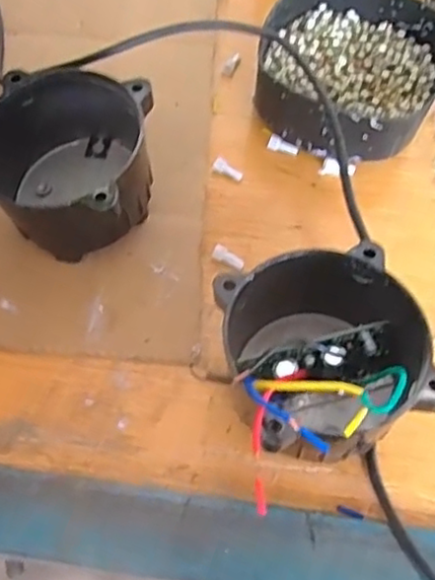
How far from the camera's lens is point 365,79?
0.434 m

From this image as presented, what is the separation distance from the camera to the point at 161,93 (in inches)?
17.44

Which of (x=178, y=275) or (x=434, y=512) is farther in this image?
(x=178, y=275)

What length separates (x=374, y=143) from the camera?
404mm

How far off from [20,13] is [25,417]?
1.010 ft

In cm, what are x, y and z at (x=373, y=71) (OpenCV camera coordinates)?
(10.6, -14.9, 43.5)

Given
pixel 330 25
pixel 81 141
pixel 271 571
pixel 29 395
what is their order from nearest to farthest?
pixel 271 571
pixel 29 395
pixel 81 141
pixel 330 25

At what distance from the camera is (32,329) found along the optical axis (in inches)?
14.46

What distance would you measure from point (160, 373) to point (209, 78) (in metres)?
0.225

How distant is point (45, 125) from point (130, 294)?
0.391ft

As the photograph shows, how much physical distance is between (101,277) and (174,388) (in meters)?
0.078

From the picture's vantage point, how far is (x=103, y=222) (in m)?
0.363

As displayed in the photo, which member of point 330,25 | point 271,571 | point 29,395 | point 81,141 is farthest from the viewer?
point 330,25

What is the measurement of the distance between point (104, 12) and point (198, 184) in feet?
0.575

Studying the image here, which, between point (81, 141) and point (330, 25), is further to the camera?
point (330, 25)

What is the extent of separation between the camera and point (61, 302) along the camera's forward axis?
37.2 cm

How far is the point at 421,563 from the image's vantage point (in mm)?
324

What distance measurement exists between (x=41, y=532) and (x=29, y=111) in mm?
233

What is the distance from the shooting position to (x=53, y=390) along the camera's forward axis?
1.171ft

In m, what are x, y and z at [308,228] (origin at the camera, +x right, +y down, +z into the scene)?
(0.057, -0.039, 0.410)

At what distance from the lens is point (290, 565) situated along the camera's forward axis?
1.059 ft

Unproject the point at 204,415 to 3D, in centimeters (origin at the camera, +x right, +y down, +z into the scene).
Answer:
(-0.7, 6.8, 35.6)

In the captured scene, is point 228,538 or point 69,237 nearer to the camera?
point 228,538
